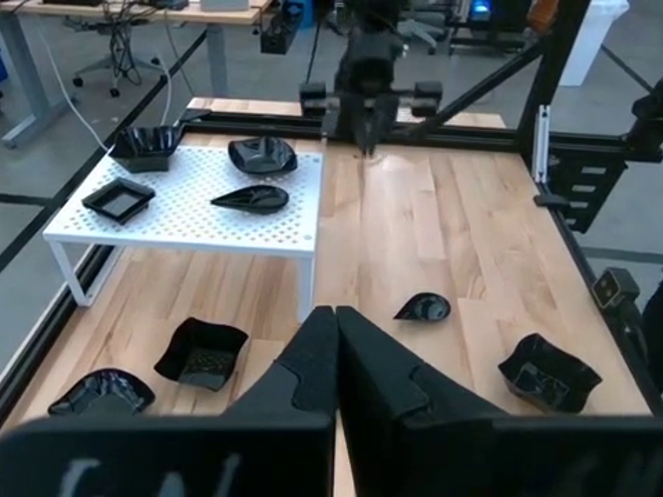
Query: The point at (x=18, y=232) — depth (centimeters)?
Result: 188.1 centimeters
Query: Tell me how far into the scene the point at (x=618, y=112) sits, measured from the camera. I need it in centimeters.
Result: 307.0 centimeters
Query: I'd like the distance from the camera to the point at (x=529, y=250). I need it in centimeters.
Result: 73.3 centimeters
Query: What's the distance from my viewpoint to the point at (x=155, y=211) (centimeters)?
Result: 52.8 centimeters
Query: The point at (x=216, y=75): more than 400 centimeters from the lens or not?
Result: no
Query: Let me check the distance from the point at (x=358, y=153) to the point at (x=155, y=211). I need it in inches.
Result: 19.8 inches
